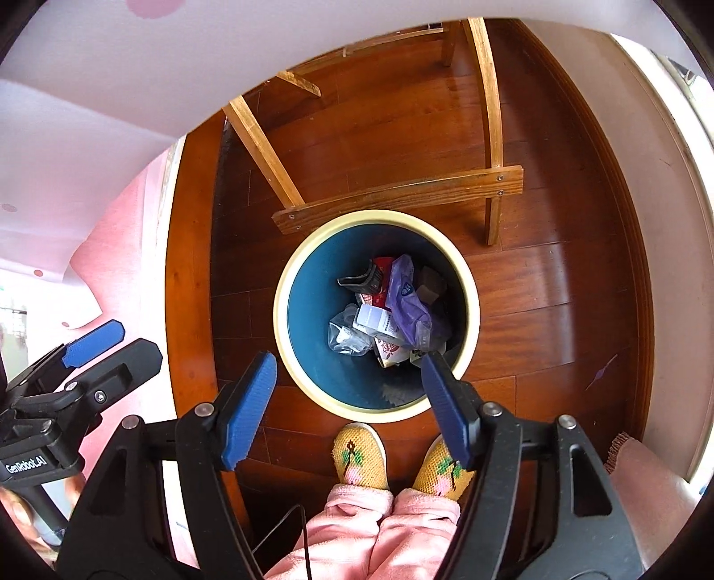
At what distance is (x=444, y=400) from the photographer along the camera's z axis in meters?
0.086

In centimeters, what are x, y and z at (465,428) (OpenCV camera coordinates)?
(3.5, 4.4, 6.9)

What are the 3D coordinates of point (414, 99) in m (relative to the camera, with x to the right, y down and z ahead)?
(0.179, -0.489, 0.615)

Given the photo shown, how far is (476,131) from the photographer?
1.815ft

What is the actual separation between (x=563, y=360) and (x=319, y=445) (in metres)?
0.610

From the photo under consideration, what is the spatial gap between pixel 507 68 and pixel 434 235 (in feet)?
2.369

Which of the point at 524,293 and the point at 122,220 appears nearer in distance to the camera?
the point at 122,220

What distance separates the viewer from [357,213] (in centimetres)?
31.6

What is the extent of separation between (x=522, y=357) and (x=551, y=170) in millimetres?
438

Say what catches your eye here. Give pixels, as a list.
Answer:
- trash (384, 312)

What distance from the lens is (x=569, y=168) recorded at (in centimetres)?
46.9

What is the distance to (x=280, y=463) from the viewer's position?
62.6 centimetres

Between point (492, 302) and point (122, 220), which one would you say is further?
point (492, 302)

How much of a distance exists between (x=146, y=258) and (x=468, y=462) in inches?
20.10

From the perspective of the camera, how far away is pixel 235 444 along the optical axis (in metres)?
0.067

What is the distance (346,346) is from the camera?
0.457 m

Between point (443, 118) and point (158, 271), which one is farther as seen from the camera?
point (443, 118)

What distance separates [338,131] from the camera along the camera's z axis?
67.5 centimetres
